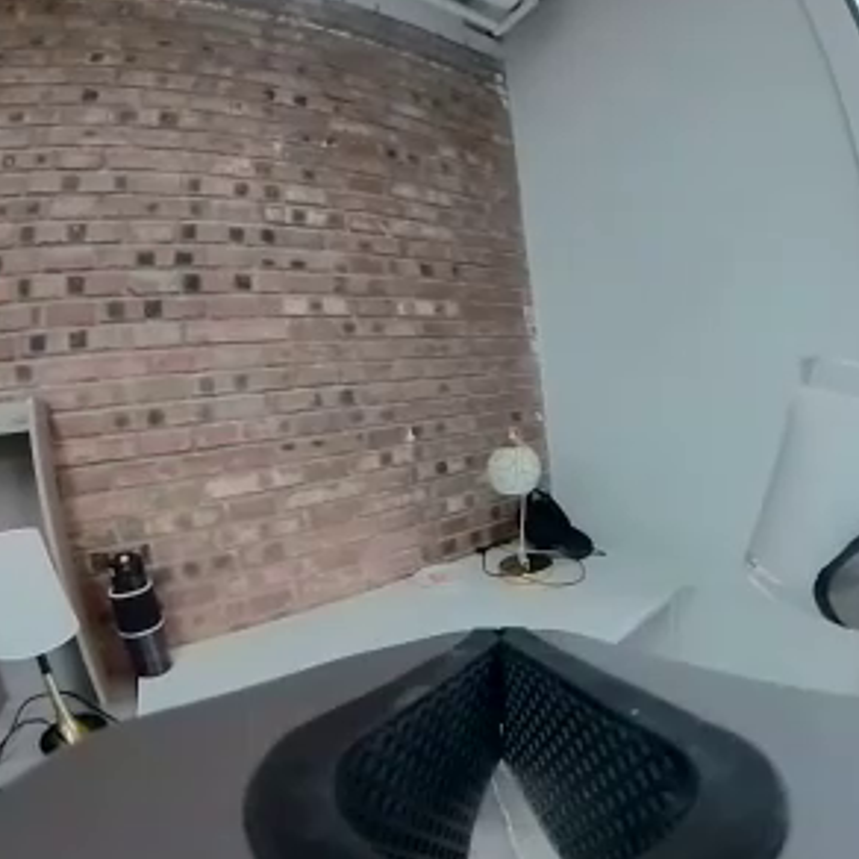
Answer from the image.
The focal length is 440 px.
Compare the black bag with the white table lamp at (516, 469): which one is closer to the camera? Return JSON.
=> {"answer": "white table lamp"}
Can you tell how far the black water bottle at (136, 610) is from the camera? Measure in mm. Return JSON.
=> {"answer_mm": 668}
